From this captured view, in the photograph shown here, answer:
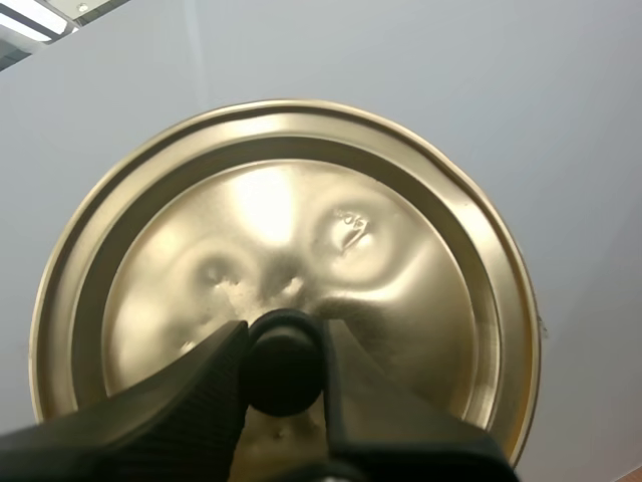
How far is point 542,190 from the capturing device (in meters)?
0.418

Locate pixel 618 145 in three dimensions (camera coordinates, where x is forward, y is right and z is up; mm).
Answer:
(417, 315, 97)

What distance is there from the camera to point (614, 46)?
1.309ft

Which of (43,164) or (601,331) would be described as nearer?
(43,164)

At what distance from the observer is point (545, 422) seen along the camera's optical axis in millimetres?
505

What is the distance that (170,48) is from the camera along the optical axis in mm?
392

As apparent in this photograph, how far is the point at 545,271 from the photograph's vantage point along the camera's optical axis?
17.36 inches

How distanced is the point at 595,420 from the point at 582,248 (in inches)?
10.00

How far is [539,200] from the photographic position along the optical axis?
42.0cm

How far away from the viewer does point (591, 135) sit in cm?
41.2

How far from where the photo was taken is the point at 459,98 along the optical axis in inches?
15.80

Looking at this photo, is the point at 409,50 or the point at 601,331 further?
the point at 601,331

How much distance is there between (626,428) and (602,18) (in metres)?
0.519

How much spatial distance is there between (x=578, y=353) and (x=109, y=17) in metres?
0.648

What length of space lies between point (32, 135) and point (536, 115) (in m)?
0.525

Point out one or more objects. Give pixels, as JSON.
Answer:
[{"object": "lid", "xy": [302, 222]}]

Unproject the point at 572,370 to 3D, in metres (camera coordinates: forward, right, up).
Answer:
(0.488, 0.310, -0.169)

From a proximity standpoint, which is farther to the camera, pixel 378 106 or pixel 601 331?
pixel 601 331
